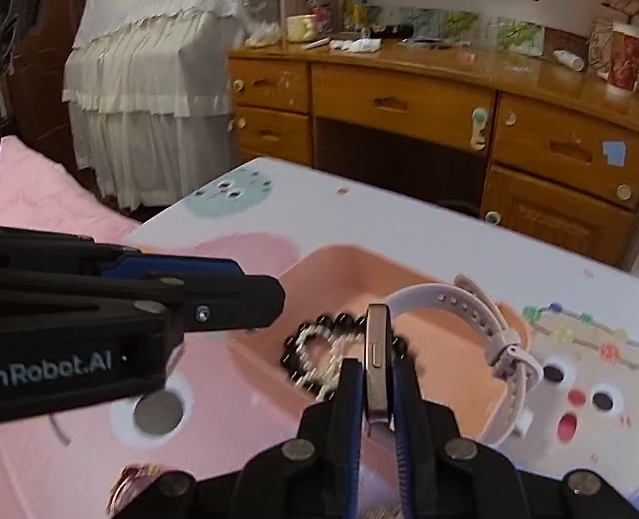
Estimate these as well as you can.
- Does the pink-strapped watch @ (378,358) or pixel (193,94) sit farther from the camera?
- Pixel (193,94)
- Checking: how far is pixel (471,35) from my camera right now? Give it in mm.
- 1124 mm
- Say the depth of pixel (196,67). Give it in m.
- 1.193 m
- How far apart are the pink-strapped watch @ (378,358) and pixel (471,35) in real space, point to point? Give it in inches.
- 53.1 in
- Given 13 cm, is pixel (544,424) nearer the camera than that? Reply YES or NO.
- NO
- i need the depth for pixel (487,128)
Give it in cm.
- 75.4 cm
